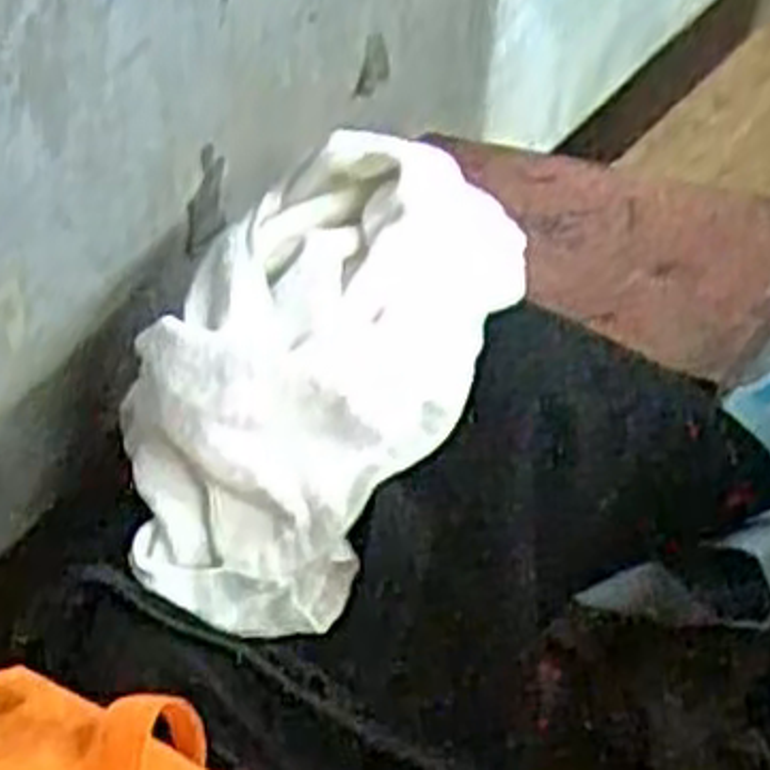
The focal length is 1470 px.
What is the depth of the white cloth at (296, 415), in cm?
69.0
